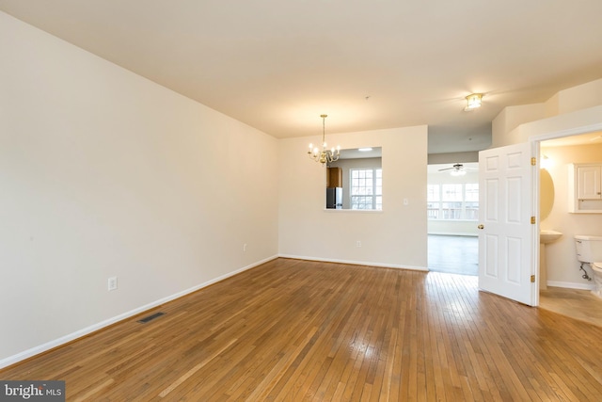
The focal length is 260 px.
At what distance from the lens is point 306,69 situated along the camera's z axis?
280 centimetres

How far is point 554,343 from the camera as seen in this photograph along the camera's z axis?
242 cm

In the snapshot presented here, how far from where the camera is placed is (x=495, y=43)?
233cm

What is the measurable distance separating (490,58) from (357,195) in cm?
616

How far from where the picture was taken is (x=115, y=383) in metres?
1.87

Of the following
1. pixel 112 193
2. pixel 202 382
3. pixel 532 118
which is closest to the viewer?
pixel 202 382

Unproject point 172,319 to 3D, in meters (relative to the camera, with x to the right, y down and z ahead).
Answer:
(-1.44, 1.33, 2.89)

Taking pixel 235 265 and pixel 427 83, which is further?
pixel 235 265

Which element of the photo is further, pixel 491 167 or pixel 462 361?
pixel 491 167

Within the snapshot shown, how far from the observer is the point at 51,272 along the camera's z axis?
2.29 meters

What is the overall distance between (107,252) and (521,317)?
4630 millimetres

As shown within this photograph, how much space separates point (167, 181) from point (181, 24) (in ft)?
6.16

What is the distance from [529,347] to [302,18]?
346 cm

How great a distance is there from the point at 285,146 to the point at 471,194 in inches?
319

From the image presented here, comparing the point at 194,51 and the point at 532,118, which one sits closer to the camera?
the point at 194,51

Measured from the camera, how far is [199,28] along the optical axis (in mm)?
2172

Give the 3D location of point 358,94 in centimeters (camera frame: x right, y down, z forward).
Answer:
(78, -143, 347)

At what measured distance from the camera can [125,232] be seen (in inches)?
113

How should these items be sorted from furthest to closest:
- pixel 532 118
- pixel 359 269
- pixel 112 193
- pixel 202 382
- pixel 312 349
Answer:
1. pixel 359 269
2. pixel 532 118
3. pixel 112 193
4. pixel 312 349
5. pixel 202 382

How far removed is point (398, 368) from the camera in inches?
80.3

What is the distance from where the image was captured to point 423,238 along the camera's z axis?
488 cm

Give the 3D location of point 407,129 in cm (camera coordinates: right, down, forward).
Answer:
(208, -139, 502)

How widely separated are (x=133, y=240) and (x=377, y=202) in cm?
701
